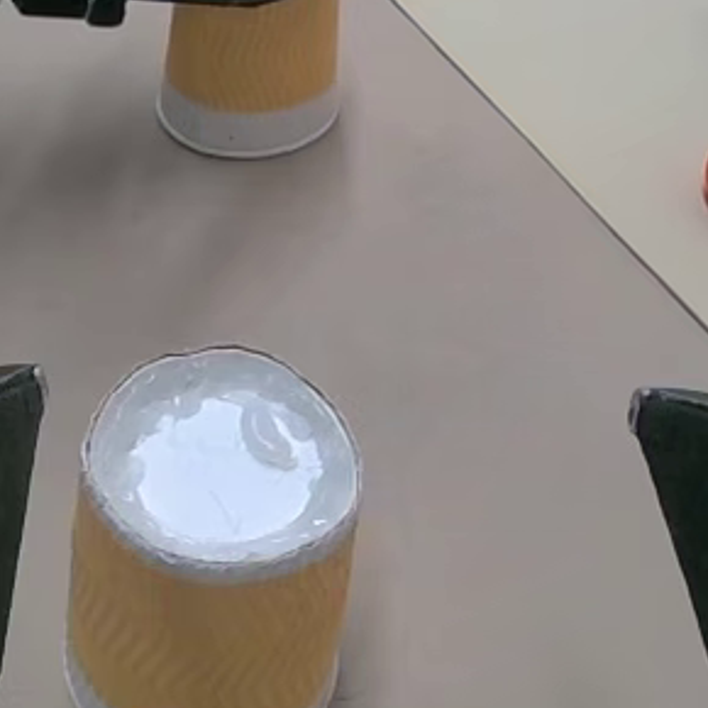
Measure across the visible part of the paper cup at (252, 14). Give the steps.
Physical size: about 6.1 cm
Opposite edges: (173, 13), (337, 16)
Size in pixels = sqrt((337 - 173)^2 + (16 - 13)^2) = 164 px
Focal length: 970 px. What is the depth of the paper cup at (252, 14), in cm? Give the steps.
Distance = focal length * physical size / size in pixels = 970 * 6.1 / 164 = 36.1 cm
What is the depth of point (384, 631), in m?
0.248
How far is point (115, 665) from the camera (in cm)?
19.7
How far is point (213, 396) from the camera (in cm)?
19.3
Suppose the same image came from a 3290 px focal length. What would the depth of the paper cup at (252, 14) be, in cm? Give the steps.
Distance = focal length * physical size / size in pixels = 3290 * 6.1 / 164 = 122.4 cm
